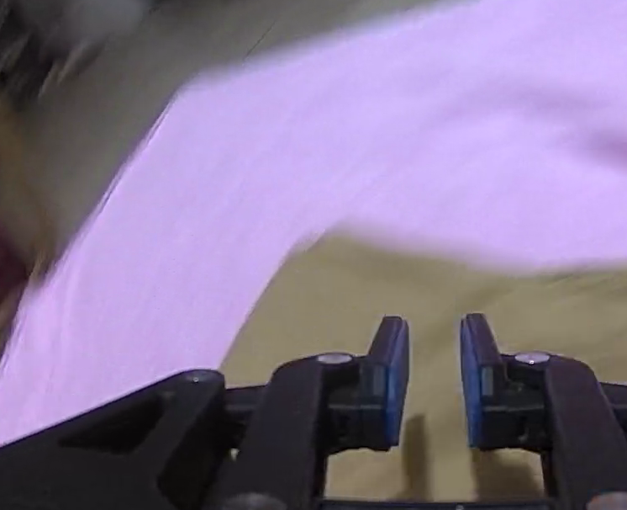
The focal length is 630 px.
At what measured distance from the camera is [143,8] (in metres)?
3.48

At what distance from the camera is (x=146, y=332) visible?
37.2cm

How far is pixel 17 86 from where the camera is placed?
12.268 feet

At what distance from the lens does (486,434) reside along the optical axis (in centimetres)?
9.5

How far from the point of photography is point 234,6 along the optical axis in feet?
7.91

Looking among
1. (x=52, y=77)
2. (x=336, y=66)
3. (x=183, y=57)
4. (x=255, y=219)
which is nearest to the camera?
(x=255, y=219)

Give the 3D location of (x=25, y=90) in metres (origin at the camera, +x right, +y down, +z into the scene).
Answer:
(-1.963, -1.010, 3.750)

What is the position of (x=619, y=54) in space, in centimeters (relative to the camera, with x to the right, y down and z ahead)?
(16.2, -10.7, 29.4)

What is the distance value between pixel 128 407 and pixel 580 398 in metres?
0.07

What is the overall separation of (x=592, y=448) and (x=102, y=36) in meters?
3.94

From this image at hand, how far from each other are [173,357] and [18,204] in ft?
1.01

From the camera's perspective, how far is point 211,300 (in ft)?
1.17

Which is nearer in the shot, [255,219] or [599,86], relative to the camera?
[599,86]

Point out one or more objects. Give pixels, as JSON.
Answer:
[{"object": "garment", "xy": [469, 307]}]

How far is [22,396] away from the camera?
0.41 meters

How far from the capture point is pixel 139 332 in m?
0.38

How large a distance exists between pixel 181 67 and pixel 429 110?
2.02 metres

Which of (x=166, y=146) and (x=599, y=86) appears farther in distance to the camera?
(x=166, y=146)
